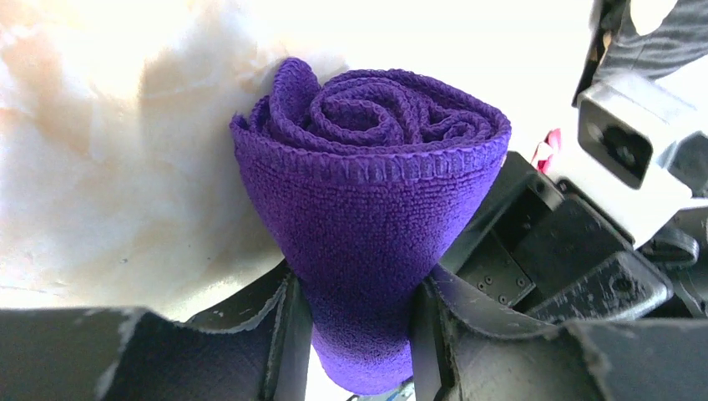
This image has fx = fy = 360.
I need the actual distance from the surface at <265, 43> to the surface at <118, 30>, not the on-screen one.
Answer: Straight-line distance, the surface at <265, 43> to the surface at <118, 30>: 3.7 centimetres.
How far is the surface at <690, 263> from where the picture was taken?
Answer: From the viewpoint of this photo, the surface at <690, 263> is 19.5 centimetres away.
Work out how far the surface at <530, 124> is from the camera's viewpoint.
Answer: The distance between the lens and the surface at <530, 124> is 43.5 centimetres.
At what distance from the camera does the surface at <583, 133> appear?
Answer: The surface at <583, 133> is at a depth of 17.9 centimetres.
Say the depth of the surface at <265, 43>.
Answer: From the lens, the surface at <265, 43> is about 9.9 centimetres away.
